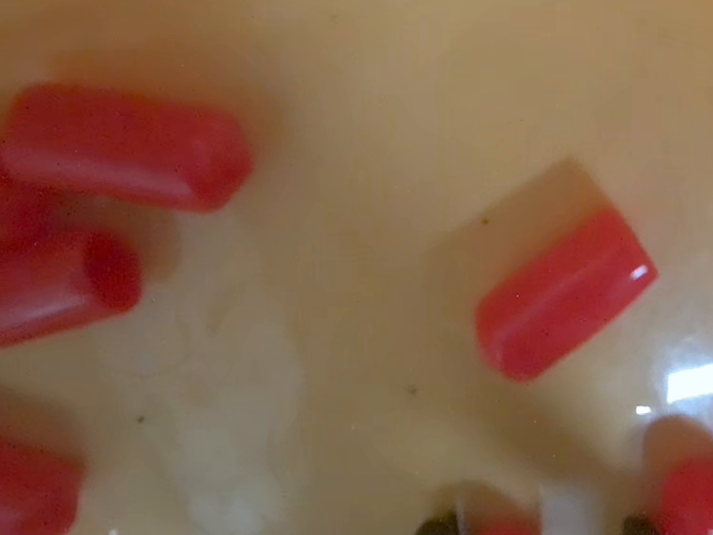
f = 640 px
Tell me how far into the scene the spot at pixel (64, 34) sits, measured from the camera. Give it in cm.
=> about 8.2 cm
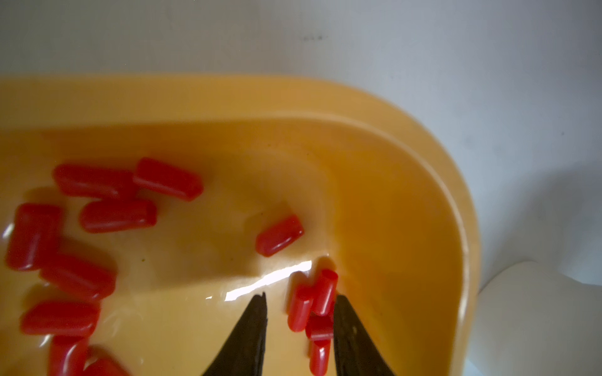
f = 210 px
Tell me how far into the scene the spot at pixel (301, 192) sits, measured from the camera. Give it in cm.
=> about 10.4 cm
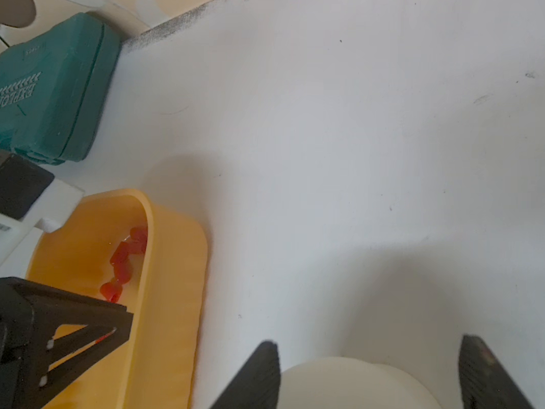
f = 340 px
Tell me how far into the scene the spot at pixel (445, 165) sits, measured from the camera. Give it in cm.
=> about 22.1 cm
